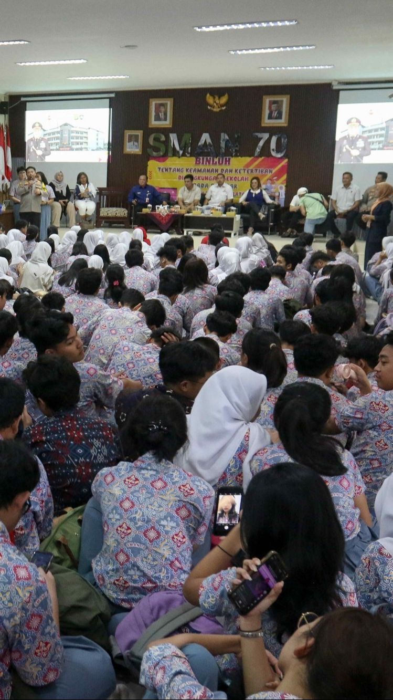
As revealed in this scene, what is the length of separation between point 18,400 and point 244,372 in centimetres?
76

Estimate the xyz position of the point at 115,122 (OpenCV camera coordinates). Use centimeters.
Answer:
(-182, -513, 1531)

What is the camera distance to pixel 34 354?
3.52 metres

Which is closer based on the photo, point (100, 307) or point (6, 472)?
point (6, 472)

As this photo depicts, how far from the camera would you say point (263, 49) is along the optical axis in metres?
9.84

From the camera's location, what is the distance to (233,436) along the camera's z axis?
2.29 m

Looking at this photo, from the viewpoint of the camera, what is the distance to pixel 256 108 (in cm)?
1401

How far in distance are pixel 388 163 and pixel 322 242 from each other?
7.03ft

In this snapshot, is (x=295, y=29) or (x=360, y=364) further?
(x=295, y=29)

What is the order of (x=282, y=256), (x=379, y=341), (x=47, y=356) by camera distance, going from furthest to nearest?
1. (x=282, y=256)
2. (x=379, y=341)
3. (x=47, y=356)

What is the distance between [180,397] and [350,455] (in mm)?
951

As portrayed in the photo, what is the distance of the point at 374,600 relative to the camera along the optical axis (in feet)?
5.81

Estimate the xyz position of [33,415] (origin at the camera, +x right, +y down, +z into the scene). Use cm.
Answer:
(-63, 25, 263)

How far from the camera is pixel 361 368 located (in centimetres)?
334

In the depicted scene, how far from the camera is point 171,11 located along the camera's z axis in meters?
7.56

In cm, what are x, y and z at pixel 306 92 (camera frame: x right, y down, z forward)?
(217, -511, 1345)

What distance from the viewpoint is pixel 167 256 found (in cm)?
671

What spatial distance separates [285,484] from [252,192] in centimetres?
1228

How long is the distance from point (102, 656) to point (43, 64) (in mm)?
11756

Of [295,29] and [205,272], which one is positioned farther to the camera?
[295,29]

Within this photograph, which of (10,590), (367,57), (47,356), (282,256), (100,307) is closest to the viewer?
(10,590)

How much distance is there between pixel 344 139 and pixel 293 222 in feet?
6.74

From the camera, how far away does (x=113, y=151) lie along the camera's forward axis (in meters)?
15.5
